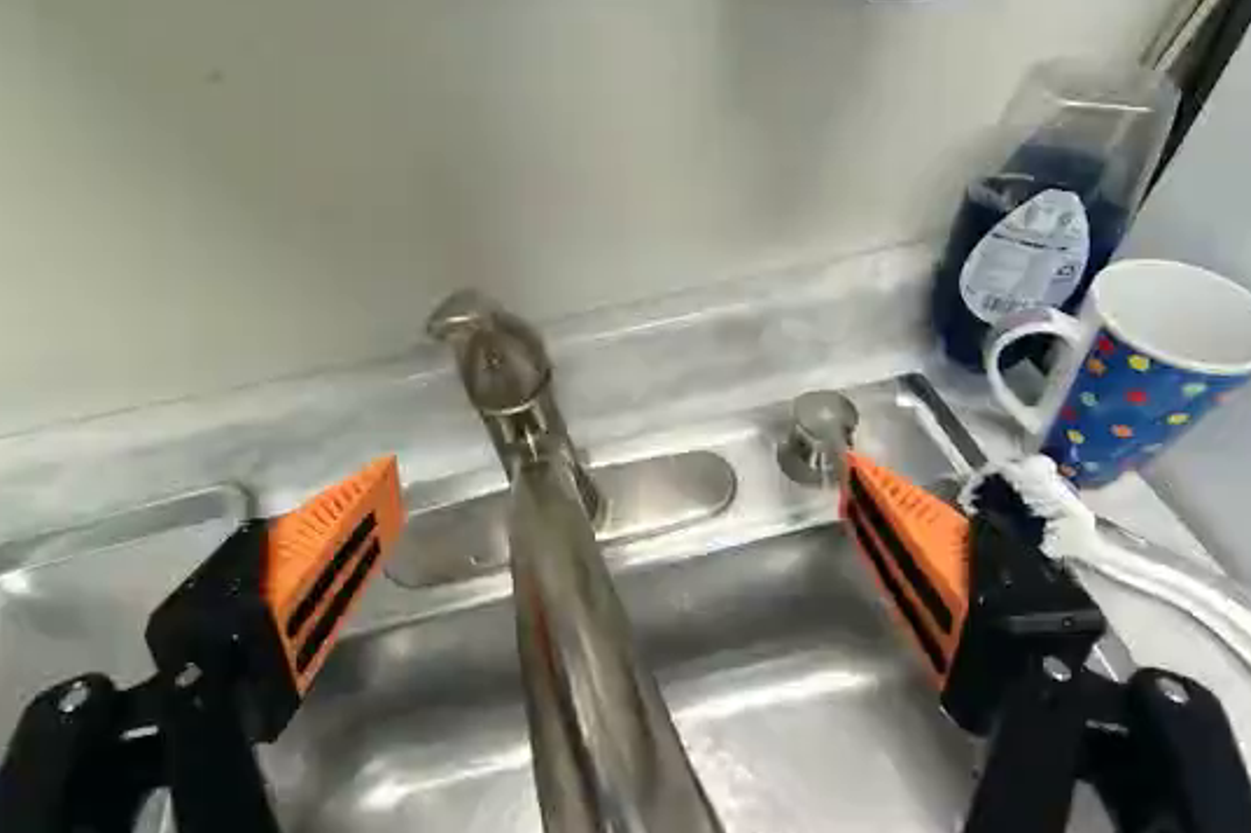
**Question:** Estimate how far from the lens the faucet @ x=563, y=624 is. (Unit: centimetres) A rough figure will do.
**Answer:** 17 cm

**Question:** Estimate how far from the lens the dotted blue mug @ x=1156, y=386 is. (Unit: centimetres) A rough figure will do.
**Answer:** 30 cm

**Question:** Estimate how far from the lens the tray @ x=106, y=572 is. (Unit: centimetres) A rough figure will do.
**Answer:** 43 cm

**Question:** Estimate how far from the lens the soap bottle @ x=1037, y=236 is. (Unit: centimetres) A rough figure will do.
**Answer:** 34 cm

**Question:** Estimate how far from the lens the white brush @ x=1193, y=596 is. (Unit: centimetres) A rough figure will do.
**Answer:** 32 cm

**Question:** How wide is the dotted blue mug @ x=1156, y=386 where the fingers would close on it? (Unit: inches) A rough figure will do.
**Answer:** 4 in

